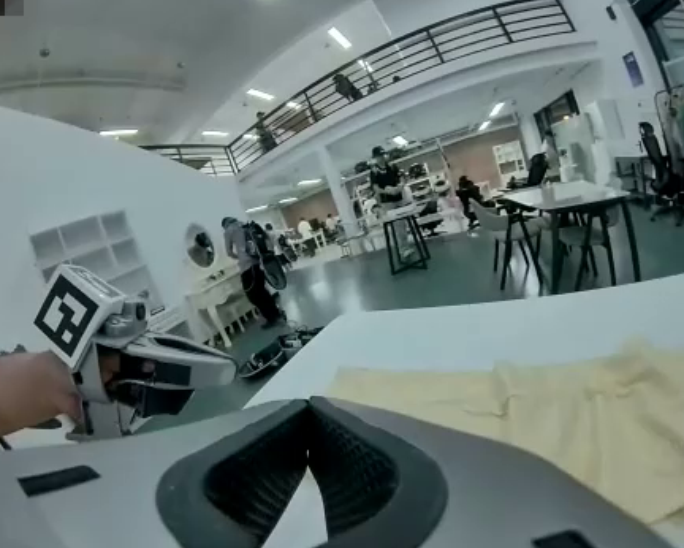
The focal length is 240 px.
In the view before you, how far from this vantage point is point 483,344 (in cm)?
41.3

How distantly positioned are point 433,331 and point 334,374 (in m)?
0.230

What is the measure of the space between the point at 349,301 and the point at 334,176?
287.7 centimetres

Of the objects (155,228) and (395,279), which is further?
(395,279)

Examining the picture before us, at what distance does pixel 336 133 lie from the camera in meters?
4.323

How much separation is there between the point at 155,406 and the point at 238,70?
7.296 metres

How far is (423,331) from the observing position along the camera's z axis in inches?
20.52

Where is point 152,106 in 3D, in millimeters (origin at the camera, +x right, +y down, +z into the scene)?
(-5223, -4880, 4760)

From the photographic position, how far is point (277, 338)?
2065mm

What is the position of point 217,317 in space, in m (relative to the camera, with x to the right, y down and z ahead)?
(-1.445, 0.513, 2.543)

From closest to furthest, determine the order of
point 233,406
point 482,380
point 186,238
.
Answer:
point 482,380 → point 233,406 → point 186,238

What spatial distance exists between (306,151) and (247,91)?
3.881 m

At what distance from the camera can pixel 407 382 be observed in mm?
384

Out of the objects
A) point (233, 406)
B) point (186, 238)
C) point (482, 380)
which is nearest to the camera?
point (482, 380)

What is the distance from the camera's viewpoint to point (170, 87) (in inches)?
173.56

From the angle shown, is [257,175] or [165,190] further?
[257,175]

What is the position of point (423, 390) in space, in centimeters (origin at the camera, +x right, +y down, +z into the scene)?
(13.3, 18.4, 35.7)

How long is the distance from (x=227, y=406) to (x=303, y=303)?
6.154 ft

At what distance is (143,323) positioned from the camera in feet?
0.641

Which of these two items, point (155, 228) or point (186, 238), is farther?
point (186, 238)

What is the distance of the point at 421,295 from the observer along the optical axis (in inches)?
94.64

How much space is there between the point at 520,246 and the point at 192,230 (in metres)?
3.761

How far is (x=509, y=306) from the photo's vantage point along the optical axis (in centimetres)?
49.4
